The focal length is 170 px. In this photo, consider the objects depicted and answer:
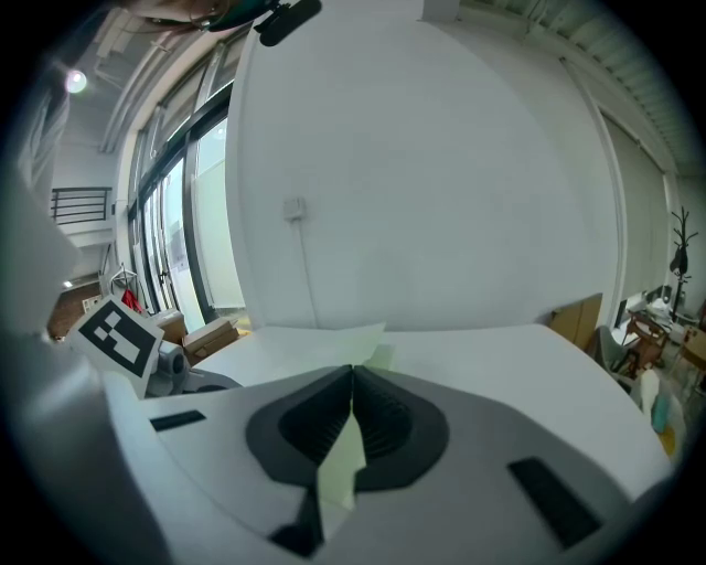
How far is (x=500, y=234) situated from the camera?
19.17 inches

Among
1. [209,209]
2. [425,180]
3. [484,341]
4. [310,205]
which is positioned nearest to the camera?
[484,341]

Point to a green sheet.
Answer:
(345,458)

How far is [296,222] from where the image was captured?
62.8 cm

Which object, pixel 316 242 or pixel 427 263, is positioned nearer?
pixel 427 263

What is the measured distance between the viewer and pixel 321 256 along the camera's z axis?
0.64 meters

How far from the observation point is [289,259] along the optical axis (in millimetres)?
666

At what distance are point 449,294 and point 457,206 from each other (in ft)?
1.03

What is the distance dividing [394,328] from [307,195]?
0.62m

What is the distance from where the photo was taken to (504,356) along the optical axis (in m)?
0.31

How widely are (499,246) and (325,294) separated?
0.69 meters

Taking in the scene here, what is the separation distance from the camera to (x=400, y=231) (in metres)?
0.56

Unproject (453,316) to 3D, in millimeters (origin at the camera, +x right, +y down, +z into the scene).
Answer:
(370, 131, 572)

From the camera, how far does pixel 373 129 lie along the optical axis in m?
0.49

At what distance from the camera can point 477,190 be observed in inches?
18.66

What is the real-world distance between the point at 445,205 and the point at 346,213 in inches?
13.83

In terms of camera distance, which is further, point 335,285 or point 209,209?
point 209,209

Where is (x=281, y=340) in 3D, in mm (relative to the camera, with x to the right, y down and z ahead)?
(-289, 228, 593)
